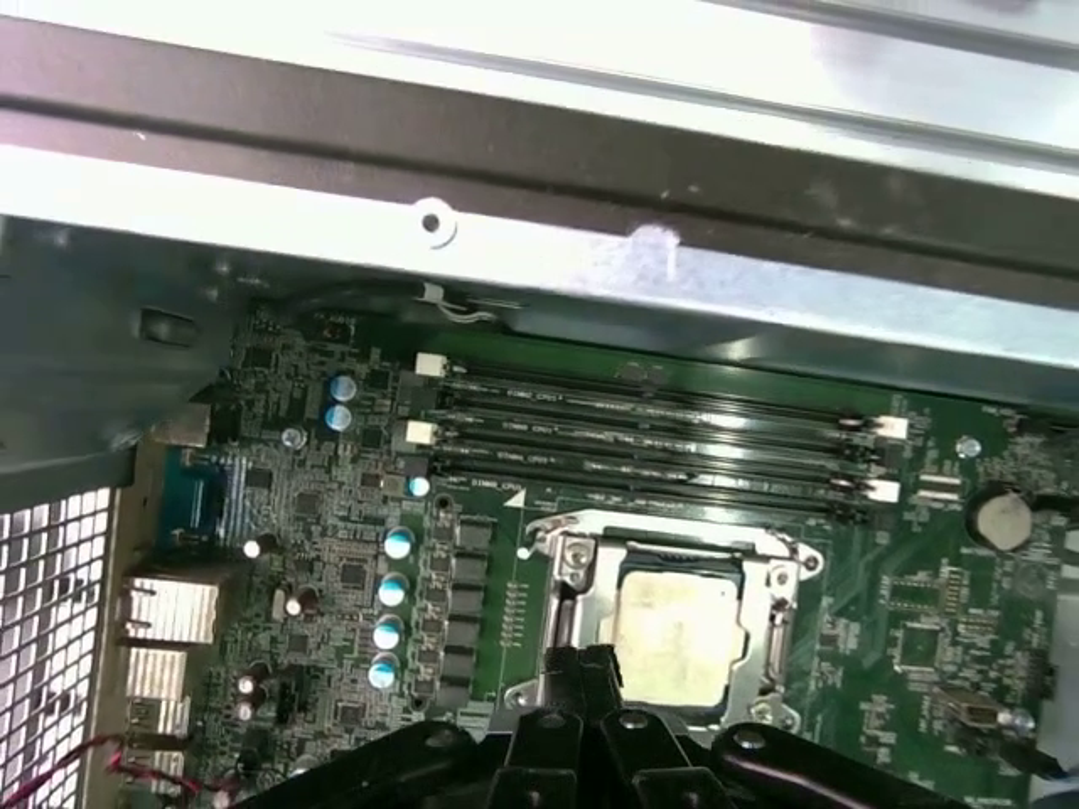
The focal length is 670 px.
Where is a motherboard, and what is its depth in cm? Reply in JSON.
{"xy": [417, 506], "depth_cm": 21.8}
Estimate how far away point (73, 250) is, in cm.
8.6
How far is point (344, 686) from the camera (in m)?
0.217
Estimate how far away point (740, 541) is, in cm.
22.5
